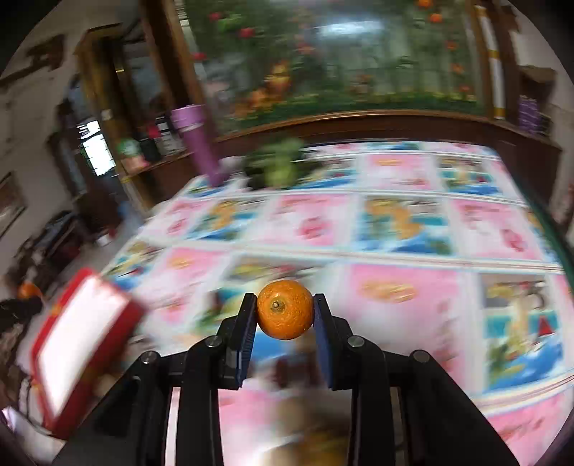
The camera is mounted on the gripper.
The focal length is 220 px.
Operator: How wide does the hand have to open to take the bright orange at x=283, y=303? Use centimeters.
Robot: 2.8 centimeters
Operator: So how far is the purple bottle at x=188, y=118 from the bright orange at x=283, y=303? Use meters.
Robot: 0.485 meters
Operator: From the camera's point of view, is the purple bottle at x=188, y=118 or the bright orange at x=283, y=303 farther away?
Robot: the purple bottle
